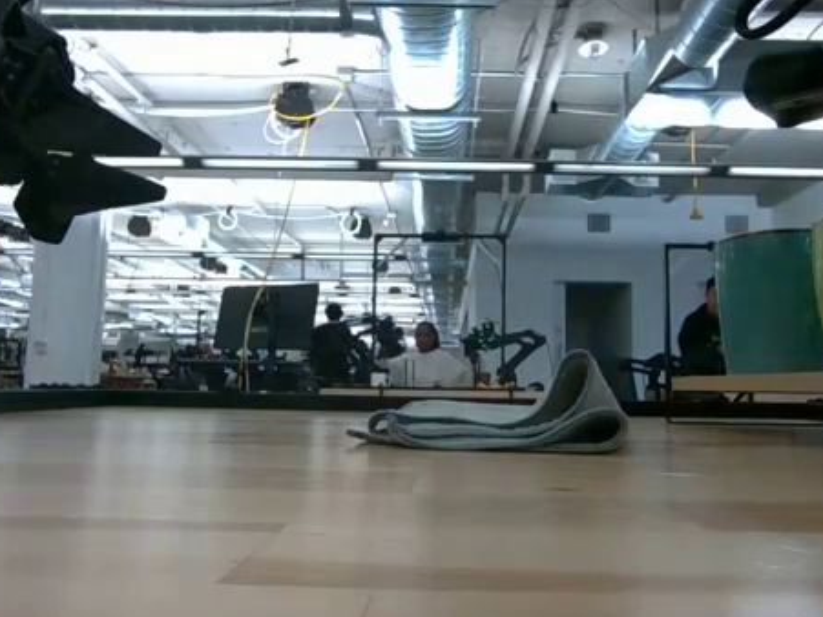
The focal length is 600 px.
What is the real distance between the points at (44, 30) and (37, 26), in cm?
0.5
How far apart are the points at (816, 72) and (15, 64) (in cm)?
47.0
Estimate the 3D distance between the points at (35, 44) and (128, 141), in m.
0.10
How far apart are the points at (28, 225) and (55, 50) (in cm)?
12.5
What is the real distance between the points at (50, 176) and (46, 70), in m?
0.09
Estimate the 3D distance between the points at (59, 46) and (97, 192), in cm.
10.4
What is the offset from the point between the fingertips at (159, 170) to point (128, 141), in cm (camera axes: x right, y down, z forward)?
-0.4, -1.0, -3.3
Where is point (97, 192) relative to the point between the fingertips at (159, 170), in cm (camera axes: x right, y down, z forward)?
-4.7, 1.4, 0.7
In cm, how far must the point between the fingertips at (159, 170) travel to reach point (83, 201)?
5.9
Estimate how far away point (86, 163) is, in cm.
42.8
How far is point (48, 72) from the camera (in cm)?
35.9
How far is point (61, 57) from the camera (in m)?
0.42
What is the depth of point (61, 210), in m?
0.42
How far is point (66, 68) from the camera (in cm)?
43.3
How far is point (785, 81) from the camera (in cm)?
34.2
